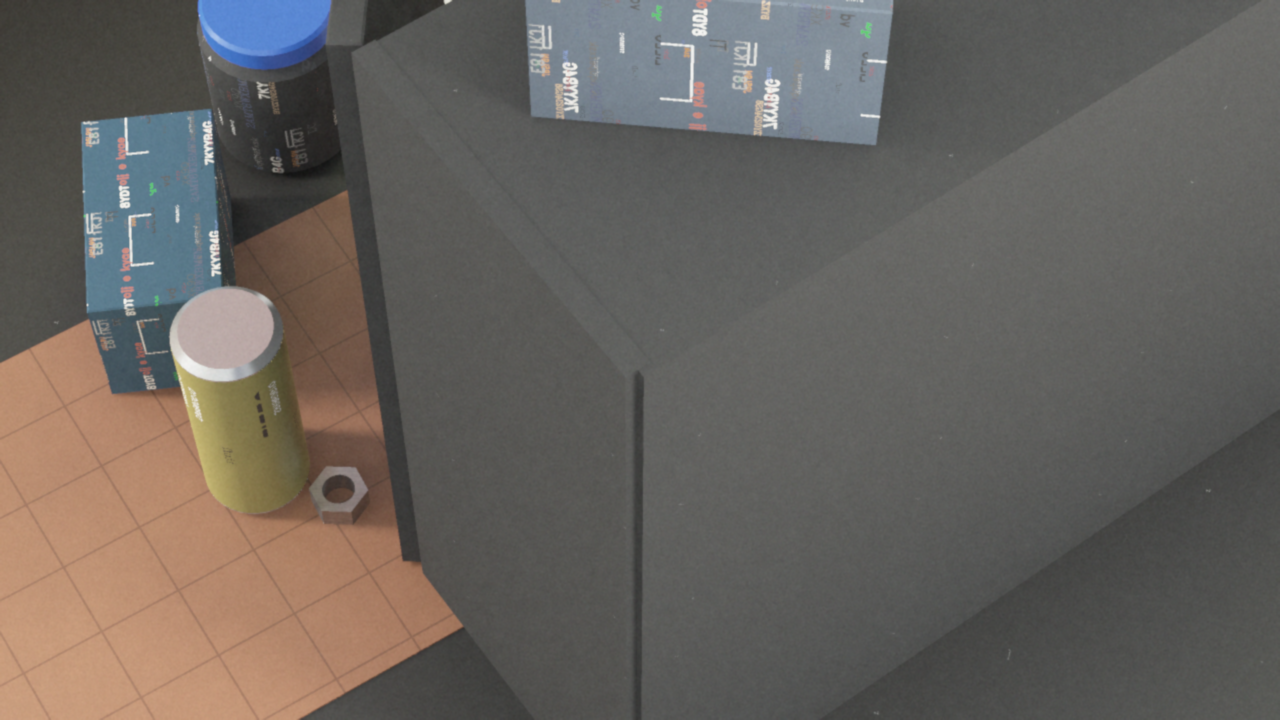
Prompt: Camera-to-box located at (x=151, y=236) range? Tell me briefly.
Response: Close to 138 cm.

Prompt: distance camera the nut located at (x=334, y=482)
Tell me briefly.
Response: 138 cm from the camera.

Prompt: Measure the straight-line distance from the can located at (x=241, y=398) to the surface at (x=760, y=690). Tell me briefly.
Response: Estimated: 28 cm.

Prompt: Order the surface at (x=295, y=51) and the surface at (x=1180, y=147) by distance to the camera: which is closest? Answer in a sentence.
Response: The surface at (x=1180, y=147) is nearer the lens.

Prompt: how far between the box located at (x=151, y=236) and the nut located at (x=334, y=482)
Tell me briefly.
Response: About 15 cm.

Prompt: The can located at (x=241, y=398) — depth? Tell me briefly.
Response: Depth: 128 cm.

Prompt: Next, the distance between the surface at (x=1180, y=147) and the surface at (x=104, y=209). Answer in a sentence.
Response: I get 57 cm.

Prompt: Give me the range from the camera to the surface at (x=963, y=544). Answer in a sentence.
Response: The surface at (x=963, y=544) sits about 127 cm away.

